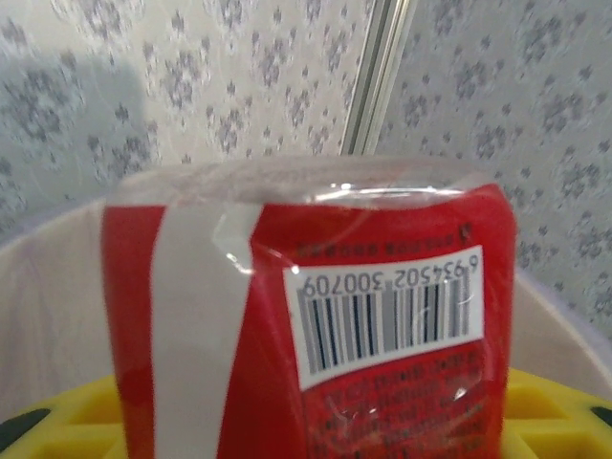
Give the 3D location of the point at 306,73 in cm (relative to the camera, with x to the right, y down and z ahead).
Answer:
(-0.5, -19.2, 45.9)

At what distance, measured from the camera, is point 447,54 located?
0.492 metres

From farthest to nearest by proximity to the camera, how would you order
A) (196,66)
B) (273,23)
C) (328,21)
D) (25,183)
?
(328,21) → (273,23) → (196,66) → (25,183)

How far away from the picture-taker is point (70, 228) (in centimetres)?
17.3

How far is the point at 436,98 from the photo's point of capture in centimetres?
52.6

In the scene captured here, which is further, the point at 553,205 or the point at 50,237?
the point at 553,205

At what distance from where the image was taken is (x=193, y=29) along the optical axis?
31.7 cm

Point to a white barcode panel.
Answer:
(382, 311)

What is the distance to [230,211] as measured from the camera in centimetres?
5.3

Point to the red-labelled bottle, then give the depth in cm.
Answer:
[201, 325], 5.0 cm

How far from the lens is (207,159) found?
0.405 meters

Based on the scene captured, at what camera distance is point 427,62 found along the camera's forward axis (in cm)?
51.1

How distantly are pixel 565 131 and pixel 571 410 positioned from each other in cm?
48.8

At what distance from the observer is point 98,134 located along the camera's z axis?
0.300m

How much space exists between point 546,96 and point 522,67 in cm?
4.5

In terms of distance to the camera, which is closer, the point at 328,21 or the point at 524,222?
the point at 328,21

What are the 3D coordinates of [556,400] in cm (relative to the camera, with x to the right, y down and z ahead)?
(4.2, 2.9, 6.3)

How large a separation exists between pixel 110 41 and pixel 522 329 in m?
0.326

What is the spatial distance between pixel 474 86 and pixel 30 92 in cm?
47.8
